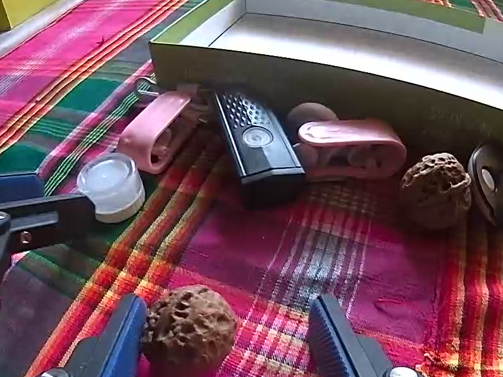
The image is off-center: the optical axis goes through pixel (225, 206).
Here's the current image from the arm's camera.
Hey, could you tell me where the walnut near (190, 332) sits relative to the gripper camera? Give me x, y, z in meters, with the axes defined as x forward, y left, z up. (0.102, 0.009, -0.035)
